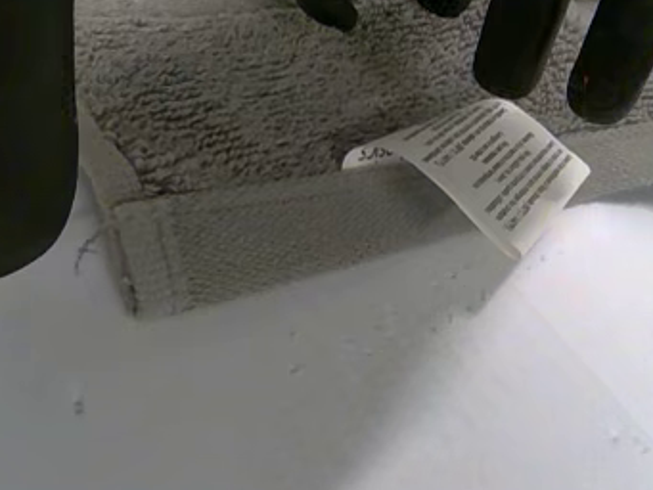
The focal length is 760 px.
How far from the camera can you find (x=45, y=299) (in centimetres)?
11.9

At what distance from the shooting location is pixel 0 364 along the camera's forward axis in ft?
0.363

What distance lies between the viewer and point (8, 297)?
11.6 cm

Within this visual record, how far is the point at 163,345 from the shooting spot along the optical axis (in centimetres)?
12.4

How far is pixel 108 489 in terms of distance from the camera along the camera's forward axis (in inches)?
4.30

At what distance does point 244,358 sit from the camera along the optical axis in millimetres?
131

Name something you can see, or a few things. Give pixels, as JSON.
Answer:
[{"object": "white label", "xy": [491, 171]}, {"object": "towel", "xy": [242, 75]}]

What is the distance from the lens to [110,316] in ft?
0.402
